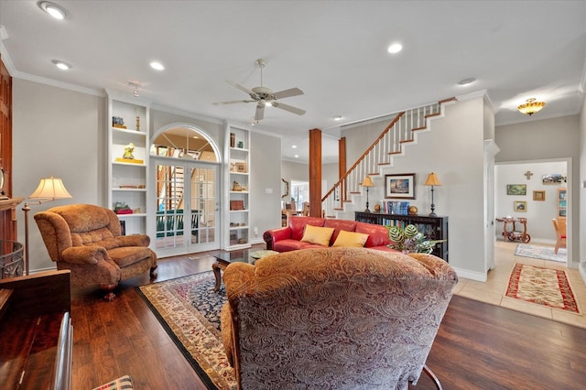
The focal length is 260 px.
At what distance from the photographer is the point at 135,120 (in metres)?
4.71

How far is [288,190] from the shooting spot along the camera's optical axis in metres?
11.7

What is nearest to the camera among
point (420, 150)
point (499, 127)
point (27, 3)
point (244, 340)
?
point (244, 340)

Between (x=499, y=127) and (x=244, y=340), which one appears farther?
(x=499, y=127)

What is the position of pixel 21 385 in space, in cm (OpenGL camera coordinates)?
(-83, -59, -79)

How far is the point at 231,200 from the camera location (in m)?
5.97

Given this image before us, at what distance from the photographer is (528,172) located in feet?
24.5

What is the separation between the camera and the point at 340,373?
1.08m

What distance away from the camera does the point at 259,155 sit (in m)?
6.49

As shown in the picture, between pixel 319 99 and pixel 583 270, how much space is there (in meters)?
4.80

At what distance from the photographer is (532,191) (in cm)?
745

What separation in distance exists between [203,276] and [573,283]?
17.9 feet

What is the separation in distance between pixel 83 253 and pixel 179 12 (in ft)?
9.07

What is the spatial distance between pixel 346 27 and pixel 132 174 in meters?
4.28

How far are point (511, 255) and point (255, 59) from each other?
6.40 metres

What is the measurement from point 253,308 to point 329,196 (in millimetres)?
5562

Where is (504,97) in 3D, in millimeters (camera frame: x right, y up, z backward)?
(3406, 1574, -4172)

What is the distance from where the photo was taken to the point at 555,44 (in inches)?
108

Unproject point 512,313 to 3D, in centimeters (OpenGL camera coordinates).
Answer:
(241, -130, -284)

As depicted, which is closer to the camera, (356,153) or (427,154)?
(427,154)

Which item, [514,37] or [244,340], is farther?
[514,37]

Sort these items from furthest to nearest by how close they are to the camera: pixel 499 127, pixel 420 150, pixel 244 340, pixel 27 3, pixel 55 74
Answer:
1. pixel 499 127
2. pixel 420 150
3. pixel 55 74
4. pixel 27 3
5. pixel 244 340

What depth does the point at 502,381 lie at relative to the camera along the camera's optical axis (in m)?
1.78
